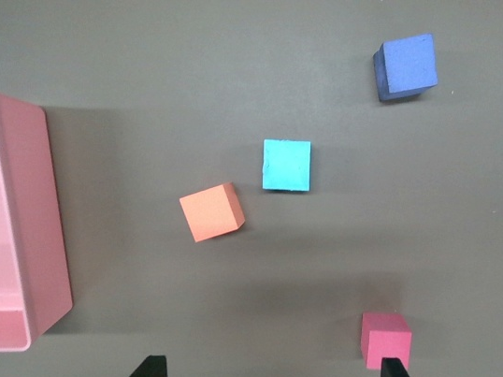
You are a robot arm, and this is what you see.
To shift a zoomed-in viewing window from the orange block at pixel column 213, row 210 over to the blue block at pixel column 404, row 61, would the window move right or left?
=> right
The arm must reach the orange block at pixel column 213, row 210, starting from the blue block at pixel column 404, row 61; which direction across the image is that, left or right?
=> left
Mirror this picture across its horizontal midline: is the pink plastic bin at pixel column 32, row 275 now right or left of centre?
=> left
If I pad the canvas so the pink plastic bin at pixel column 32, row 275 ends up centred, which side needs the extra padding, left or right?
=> left
